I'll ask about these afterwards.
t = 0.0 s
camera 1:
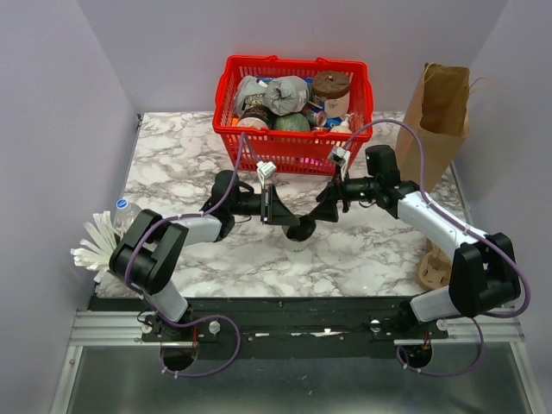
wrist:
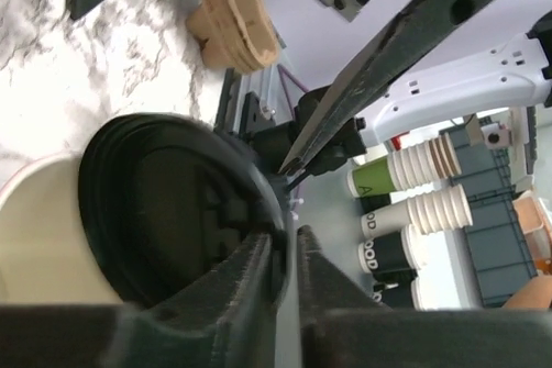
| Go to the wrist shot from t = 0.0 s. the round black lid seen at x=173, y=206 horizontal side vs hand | left |
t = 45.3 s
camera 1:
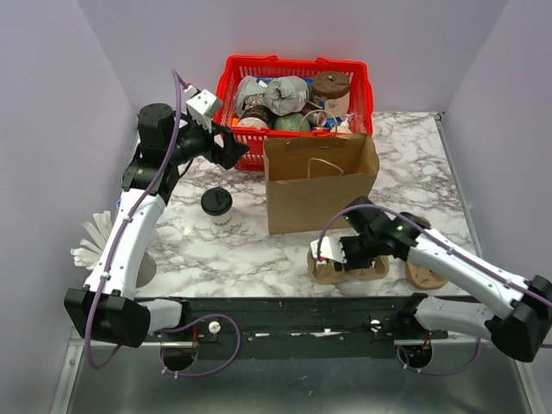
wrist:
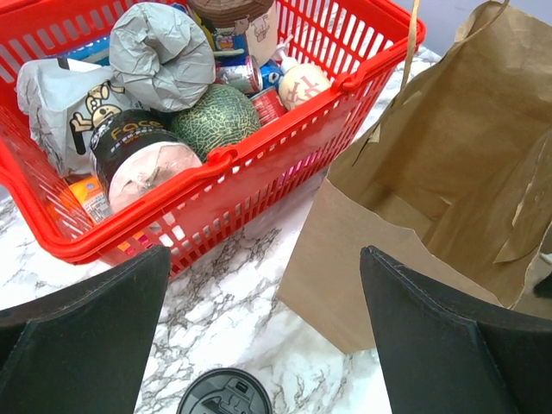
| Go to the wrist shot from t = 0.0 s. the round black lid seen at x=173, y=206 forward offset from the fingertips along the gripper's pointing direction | 1.7 centimeters |
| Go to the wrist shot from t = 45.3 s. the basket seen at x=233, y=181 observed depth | 35.2 centimeters |
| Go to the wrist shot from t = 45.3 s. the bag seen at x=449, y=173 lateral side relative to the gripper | right |
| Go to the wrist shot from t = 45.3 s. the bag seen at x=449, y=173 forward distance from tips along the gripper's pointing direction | 24.6 centimeters |
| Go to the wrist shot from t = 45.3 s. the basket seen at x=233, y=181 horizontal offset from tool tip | left: 4.0 centimeters |
